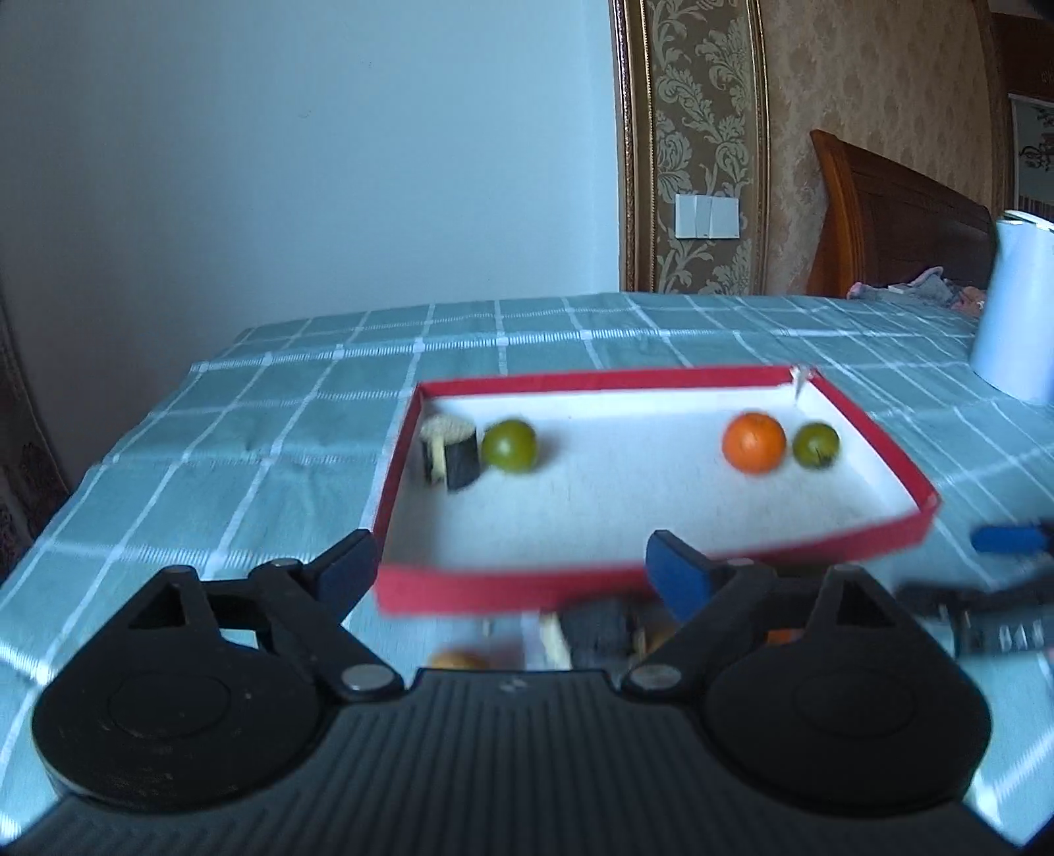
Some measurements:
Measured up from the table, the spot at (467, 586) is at 26 mm.
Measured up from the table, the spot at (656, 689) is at 117 mm.
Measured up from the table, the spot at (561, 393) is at 21 mm.
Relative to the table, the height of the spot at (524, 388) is 25 mm.
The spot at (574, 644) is 29 mm above the table.
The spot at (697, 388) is 18 mm above the table.
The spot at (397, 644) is 0 mm above the table.
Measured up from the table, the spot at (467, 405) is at 17 mm.
